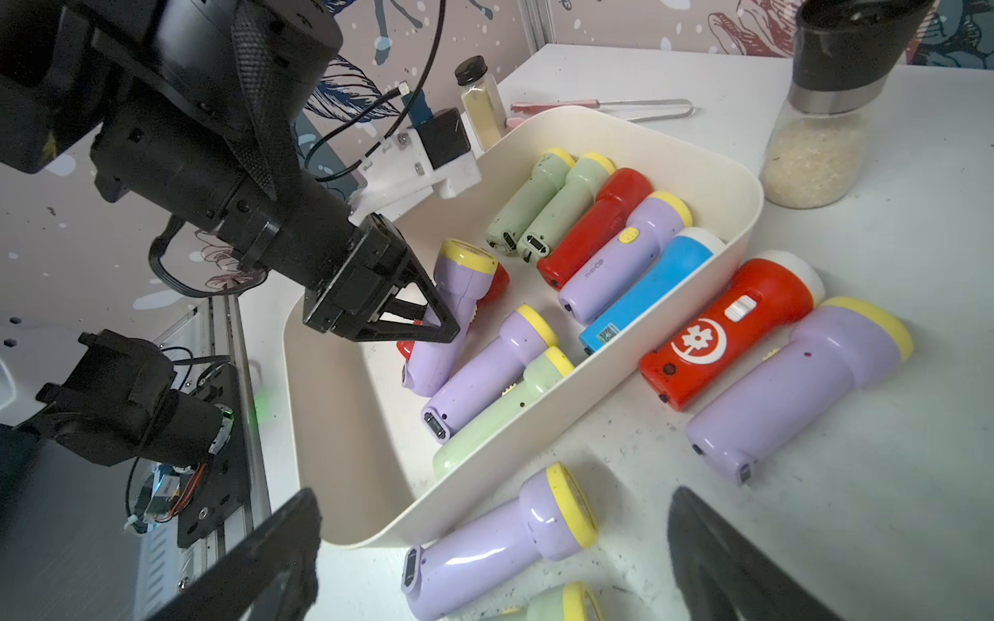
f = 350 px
Depth-wise, along the approach, the lilac flashlight at x=526, y=335 lies in front of the fingers by 0.168 m.
Centering the tool tip on the blue flashlight at x=695, y=244 calls for a sideways translation of 0.143 m to the right.
To be level with the blue flashlight at x=695, y=244, the gripper must still advance 0.181 m.
The depth of the red flashlight at x=774, y=292 is 0.220 m.
Laterally, the lilac flashlight at x=526, y=335 lies away from the gripper tips by 0.023 m to the right.
To line the gripper up with the red flashlight at x=774, y=292, it needs to move 0.176 m to the right.
